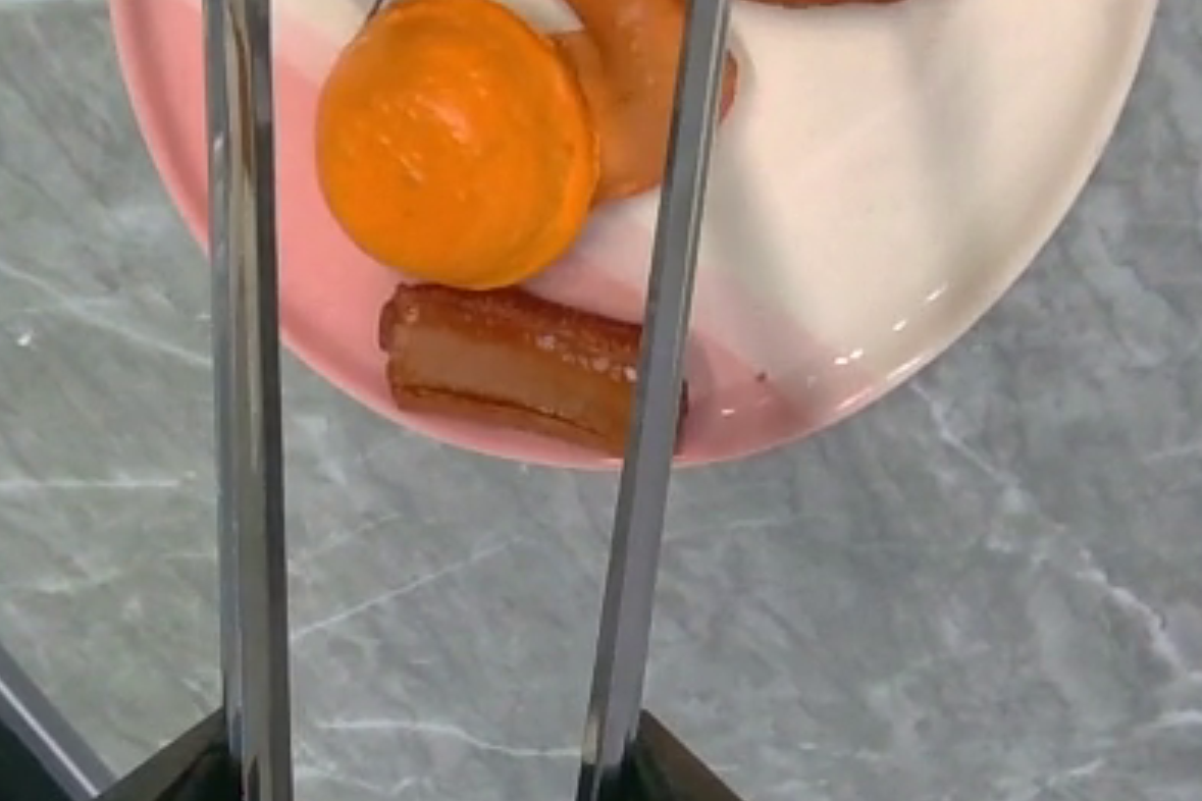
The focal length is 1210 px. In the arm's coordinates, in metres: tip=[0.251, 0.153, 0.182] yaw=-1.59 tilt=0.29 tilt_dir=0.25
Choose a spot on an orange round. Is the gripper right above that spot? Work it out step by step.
Orange round: at (457, 139)
Spot straight below the gripper: (511, 279)
Error right in the picture ~ -0.010 m
Error up in the picture ~ 0.039 m
Picture right, in the arm's axes = (cos(yaw), sin(yaw)) = (cos(-1.59), sin(-1.59)) = (-0.019, -1.000)
Picture up, in the arm's axes = (-sin(yaw), cos(yaw)) = (1.000, -0.019)
Move = error right * picture right + error up * picture up = -0.010 * (-0.019, -1.000) + 0.039 * (1.000, -0.019) = (0.039, 0.009) m
New position = tip + move = (0.251, 0.153) + (0.039, 0.009) = (0.290, 0.162) m
Length of the move = sqrt(0.039**2 + 0.009**2) = 0.040 m
Lined up (within 0.02 m)? 0.040 >= 0.02, so no
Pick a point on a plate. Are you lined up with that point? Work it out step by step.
Plate: at (903, 148)
Spot straight below the gripper: (511, 279)
Error right in the picture ~ 0.084 m
Error up in the picture ~ 0.030 m
Picture right, in the arm's axes = (cos(yaw), sin(yaw)) = (cos(-1.59), sin(-1.59)) = (-0.019, -1.000)
Picture up, in the arm's axes = (-sin(yaw), cos(yaw)) = (1.000, -0.019)
Move = error right * picture right + error up * picture up = 0.084 * (-0.019, -1.000) + 0.030 * (1.000, -0.019) = (0.028, -0.085) m
New position = tip + move = (0.251, 0.153) + (0.028, -0.085) = (0.279, 0.068) m
Length of the move = sqrt(0.028**2 + (-0.085)**2) = 0.089 m
Lined up (within 0.02 m)? 0.089 >= 0.02, so no
